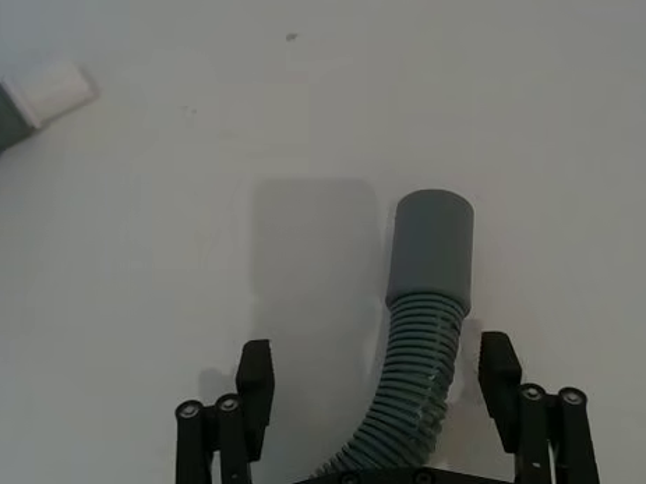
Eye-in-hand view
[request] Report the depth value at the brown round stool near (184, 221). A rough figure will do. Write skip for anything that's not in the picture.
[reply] skip
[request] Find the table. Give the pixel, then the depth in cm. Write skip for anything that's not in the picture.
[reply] (632, 115), 22cm
